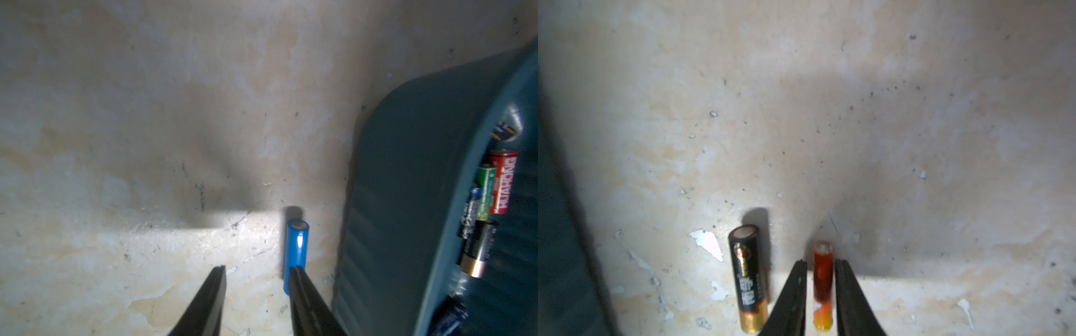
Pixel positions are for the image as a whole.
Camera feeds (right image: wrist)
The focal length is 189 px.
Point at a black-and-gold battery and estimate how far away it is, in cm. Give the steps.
Position in the image: (749, 276)
Edges: (735, 280), (761, 277)
Span in the image = √((761 − 735)² + (280 − 277)²) = 26 px
True span ≈ 1.2 cm
Distance = focal length × true span / span in the image = 189 × 1.2 / 26 = 8.7 cm
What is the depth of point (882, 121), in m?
0.084
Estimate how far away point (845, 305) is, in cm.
6.7
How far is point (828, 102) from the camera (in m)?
0.083
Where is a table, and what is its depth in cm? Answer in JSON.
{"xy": [916, 146], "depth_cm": 8.6}
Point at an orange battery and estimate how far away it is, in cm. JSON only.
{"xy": [823, 279], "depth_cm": 8.9}
